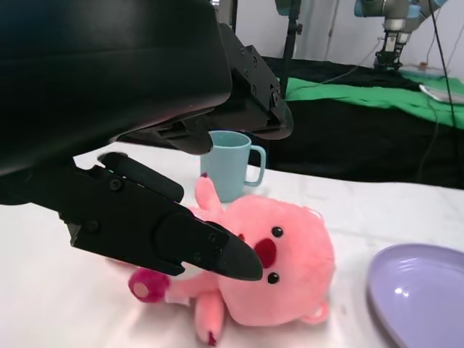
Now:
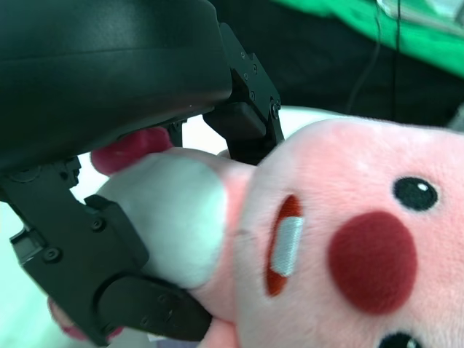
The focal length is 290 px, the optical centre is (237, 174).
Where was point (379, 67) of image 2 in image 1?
[441, 142]
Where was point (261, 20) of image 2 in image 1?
[335, 116]
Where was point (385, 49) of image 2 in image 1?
[444, 127]
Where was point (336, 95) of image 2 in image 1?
[405, 168]
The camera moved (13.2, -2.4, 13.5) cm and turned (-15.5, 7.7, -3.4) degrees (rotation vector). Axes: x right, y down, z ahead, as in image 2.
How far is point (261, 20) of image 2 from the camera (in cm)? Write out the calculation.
Match in image 1: (335, 116)
Lens distortion: small
Without the rotation = (335, 116) rotated by (15.5, -7.7, 3.4) degrees = (306, 37)
Parallax in x = 306 - 261 = 45 px
Pixels from centre = 306 - 237 = 69 px
Depth = (focal length × move right - pixels from centre × move ahead) / parallax = (290 × 13.2 - 69 × 13.5) / 45 = (3828 - 931.5) / 45 = 2896.5 / 45 = 64.4 cm
